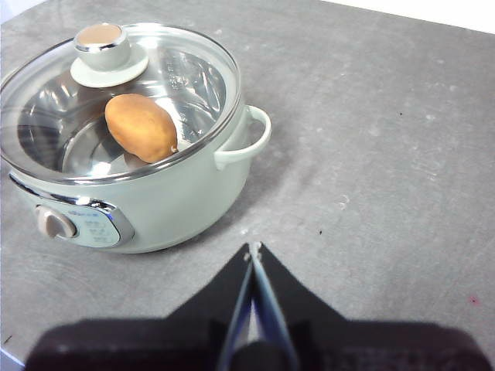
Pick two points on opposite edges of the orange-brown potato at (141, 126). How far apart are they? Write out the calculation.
Real size ≈ 6.0 cm
Endpoints: (122, 146), (161, 107)
Size in the image = √((161 − 122)² + (146 − 107)²) = 55 px
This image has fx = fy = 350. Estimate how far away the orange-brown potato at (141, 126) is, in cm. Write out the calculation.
Distance from the camera = focal length × real size ÷ size in the image = 350 × 6.0 ÷ 55 = 38.2 cm
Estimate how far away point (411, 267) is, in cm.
36.3
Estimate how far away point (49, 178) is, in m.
0.283
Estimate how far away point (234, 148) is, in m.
0.329
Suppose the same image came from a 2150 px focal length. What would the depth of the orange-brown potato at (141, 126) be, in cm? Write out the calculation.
Distance from the camera = focal length × real size ÷ size in the image = 2150 × 6.0 ÷ 55 = 234.5 cm
